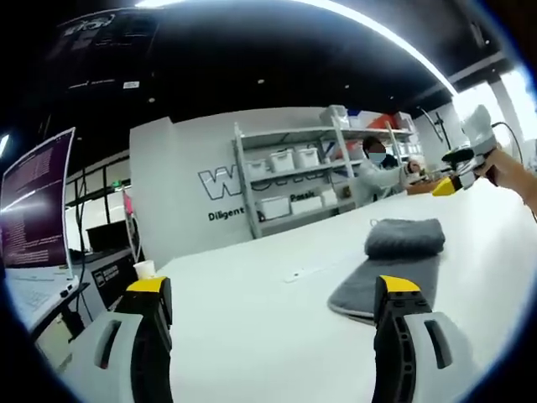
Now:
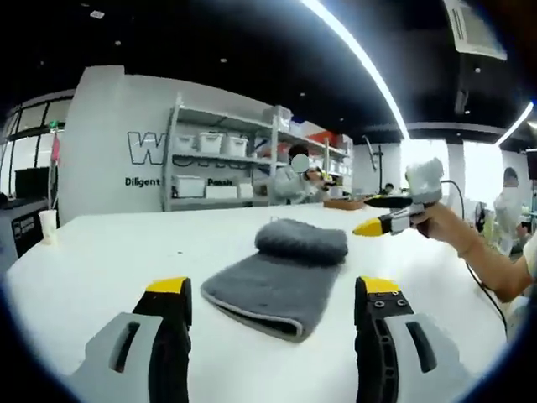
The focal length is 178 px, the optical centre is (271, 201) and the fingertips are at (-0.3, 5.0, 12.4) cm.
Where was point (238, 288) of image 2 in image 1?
[362, 295]
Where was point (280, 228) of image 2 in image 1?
[384, 231]
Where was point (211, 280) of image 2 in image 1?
[335, 294]
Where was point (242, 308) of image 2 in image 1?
[371, 312]
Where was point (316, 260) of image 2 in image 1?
[420, 254]
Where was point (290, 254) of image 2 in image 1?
[398, 254]
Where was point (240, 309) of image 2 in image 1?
[370, 313]
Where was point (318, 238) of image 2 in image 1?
[418, 232]
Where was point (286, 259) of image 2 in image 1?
[396, 259]
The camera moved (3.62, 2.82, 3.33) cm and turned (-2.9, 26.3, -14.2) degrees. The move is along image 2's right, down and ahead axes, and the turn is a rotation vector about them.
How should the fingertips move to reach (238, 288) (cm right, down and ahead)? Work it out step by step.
Same point in image 1: (362, 295)
Lens distortion: too large to triangulate
Depth ≈ 22.0 cm
Right of the camera ≈ -4.5 cm
Down from the camera ≈ 11.9 cm
Offset = (right, down, depth) - fingertips = (-4.5, 11.9, 22.0) - (-0.3, 5.0, 12.4) = (-4.2, 6.9, 9.6) cm
Between the fingers? no
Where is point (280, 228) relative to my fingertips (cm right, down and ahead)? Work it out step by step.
Same point in image 1: (384, 231)
Lens distortion: too large to triangulate
Depth ≈ 35.6 cm
Right of the camera ≈ 1.8 cm
Down from the camera ≈ 5.6 cm
Offset = (right, down, depth) - fingertips = (1.8, 5.6, 35.6) - (-0.3, 5.0, 12.4) = (2.1, 0.6, 23.2) cm
Between the fingers? no
